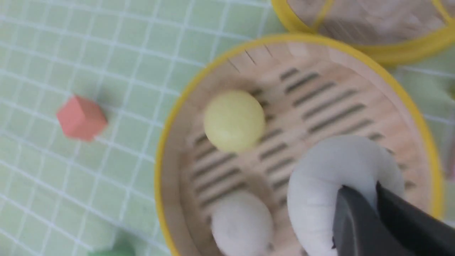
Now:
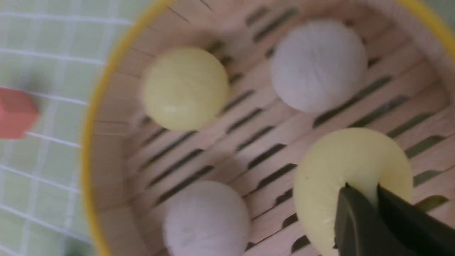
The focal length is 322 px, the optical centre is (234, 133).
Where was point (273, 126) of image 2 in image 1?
[296, 159]
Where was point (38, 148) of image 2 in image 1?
[103, 151]
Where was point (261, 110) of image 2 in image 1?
[286, 146]
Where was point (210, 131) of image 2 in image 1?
[247, 156]
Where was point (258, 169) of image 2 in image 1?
[281, 190]
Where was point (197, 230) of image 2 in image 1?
[234, 230]
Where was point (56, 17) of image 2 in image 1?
[128, 48]
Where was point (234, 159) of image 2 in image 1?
[263, 180]
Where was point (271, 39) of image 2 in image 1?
[300, 92]
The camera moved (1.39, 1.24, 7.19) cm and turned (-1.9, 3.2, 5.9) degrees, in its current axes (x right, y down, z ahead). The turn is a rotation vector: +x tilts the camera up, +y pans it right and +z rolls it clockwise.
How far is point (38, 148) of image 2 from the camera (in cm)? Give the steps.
Match in image 1: (103, 151)
Lens distortion: small
Without the rotation = (103, 151) rotated by (1.9, -3.2, -5.9) degrees = (84, 155)
Disparity in x = 84 − 38 = 46 px
Pixels from centre = 84 − 234 = -150 px
Depth = (focal length × move right − pixels from centre × move ahead) ÷ disparity = (322 × 1.39 − (-150) × 7.19) ÷ 46 = (447.58 − (-1078.5)) ÷ 46 = 1526.08 ÷ 46 = 33.2 cm
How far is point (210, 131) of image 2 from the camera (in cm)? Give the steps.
Match in image 1: (247, 156)
Lens distortion: small
Without the rotation = (247, 156) rotated by (1.9, -3.2, -5.9) degrees = (231, 145)
Disparity in x = 231 − 210 = 21 px
Pixels from centre = 231 − 234 = -3 px
Depth = (focal length × move right − pixels from centre × move ahead) ÷ disparity = (322 × 1.39 − (-3) × 7.19) ÷ 21 = (447.58 − (-21.57)) ÷ 21 = 469.15 ÷ 21 = 22.3 cm
